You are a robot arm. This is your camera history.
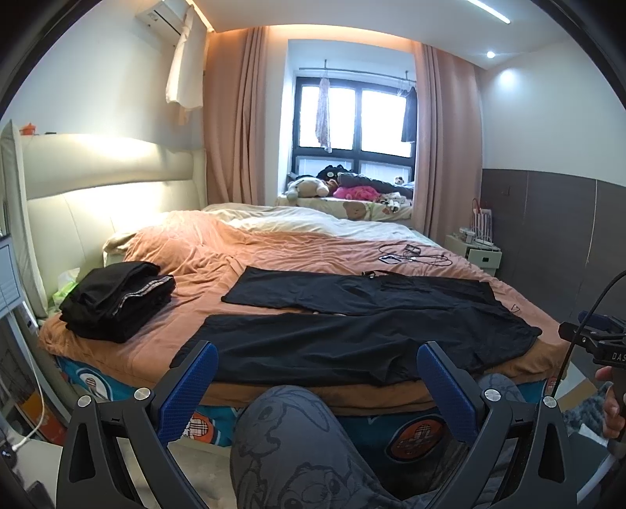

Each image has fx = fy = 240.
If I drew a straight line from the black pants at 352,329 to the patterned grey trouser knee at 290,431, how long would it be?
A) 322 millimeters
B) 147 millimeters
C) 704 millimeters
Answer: A) 322 millimeters
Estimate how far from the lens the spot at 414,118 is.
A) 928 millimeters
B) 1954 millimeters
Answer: B) 1954 millimeters
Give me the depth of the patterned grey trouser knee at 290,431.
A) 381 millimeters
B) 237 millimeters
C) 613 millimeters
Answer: B) 237 millimeters
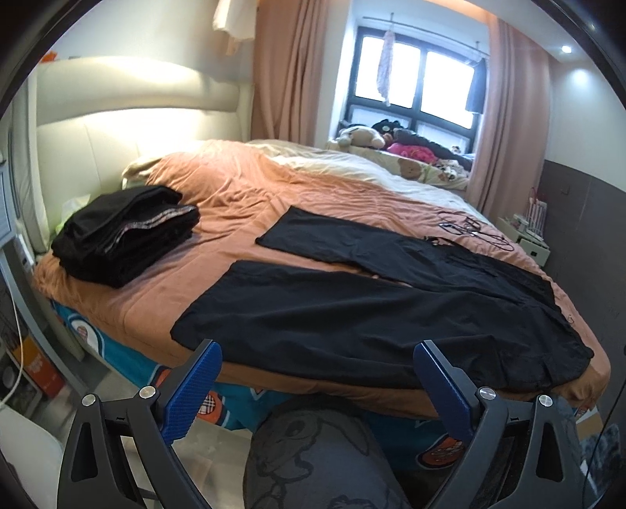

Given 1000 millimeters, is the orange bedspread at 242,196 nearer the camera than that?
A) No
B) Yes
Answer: B) Yes
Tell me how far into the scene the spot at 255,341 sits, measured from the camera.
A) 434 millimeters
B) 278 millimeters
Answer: B) 278 millimeters
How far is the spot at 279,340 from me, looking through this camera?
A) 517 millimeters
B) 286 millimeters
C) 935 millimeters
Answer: B) 286 millimeters
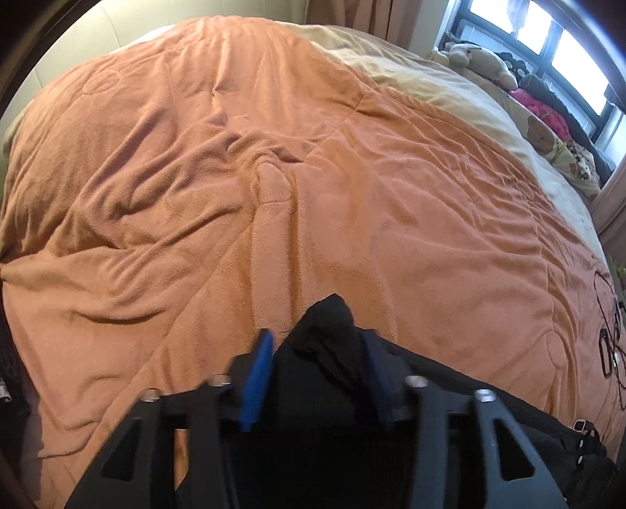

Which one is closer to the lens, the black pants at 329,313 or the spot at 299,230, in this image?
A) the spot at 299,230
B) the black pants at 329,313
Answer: B) the black pants at 329,313
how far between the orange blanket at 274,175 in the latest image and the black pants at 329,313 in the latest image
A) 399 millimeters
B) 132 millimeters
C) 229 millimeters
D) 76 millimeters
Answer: B) 132 millimeters
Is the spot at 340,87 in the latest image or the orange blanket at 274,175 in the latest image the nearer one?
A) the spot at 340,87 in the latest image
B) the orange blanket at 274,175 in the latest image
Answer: B) the orange blanket at 274,175 in the latest image
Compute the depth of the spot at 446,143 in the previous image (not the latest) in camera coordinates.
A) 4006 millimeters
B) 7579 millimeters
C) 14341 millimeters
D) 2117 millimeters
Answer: D) 2117 millimeters
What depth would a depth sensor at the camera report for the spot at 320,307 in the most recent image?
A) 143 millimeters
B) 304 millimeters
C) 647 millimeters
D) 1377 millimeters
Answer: A) 143 millimeters
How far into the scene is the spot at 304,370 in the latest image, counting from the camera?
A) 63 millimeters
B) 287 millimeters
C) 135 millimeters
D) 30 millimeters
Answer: C) 135 millimeters
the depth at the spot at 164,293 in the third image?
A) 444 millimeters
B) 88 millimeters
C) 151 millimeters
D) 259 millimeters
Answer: C) 151 millimeters
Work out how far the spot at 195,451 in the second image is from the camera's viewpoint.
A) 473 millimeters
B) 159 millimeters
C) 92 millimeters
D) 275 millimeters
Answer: A) 473 millimeters
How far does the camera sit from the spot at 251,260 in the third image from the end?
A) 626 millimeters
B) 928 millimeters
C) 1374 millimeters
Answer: B) 928 millimeters
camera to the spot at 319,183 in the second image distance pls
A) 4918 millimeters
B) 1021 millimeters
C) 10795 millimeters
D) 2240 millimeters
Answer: B) 1021 millimeters
